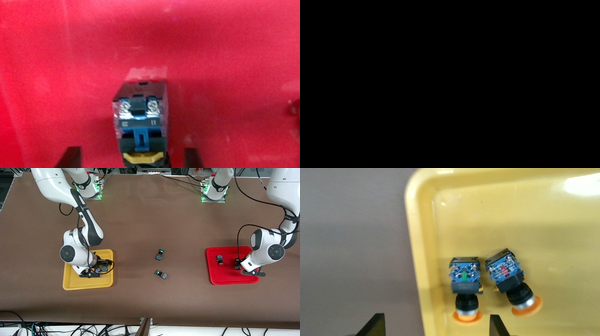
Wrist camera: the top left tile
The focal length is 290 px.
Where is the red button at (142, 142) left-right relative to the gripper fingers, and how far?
right: 6 mm
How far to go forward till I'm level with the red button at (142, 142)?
10 mm
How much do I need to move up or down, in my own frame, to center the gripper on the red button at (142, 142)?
up: 7 mm
